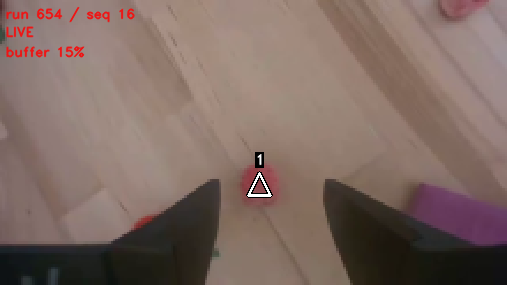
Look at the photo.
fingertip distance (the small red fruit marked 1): 7 centimetres
